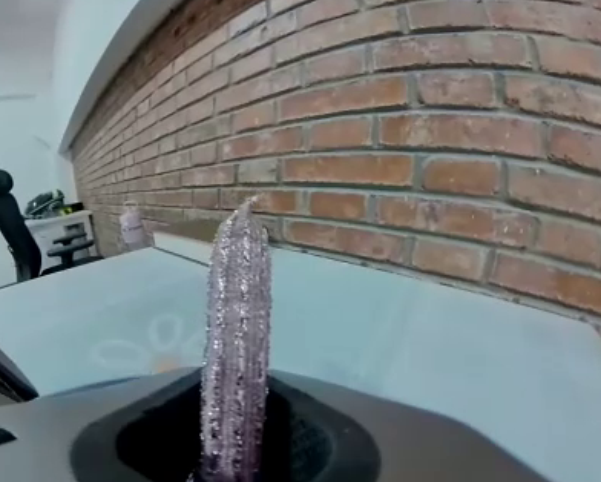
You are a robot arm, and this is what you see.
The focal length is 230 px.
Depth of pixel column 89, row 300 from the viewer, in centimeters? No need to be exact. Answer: I'd say 22 centimeters.
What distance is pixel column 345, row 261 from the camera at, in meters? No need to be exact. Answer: 0.42 meters.
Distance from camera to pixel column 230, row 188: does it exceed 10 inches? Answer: yes
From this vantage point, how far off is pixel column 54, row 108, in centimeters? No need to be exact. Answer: 138 centimeters or so.
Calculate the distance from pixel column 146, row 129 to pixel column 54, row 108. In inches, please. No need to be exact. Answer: My estimate is 90 inches.
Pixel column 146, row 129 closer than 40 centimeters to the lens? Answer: no
